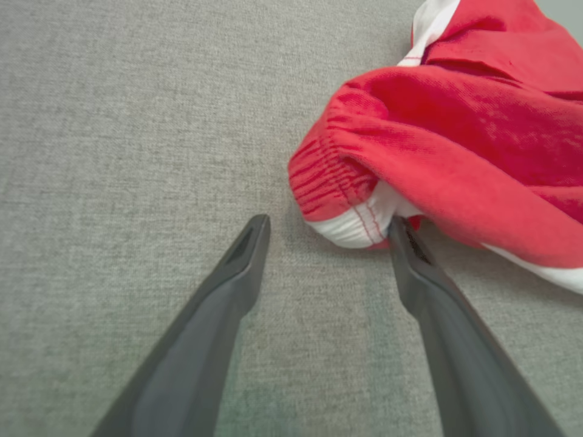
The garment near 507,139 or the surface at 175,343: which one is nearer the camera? the surface at 175,343
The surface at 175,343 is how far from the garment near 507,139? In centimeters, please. 12.5 centimetres
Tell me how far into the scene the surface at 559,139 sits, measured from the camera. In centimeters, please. 10.1 centimetres
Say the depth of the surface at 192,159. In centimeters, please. 12.1 centimetres
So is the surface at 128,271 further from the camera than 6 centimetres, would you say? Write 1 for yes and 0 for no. 1
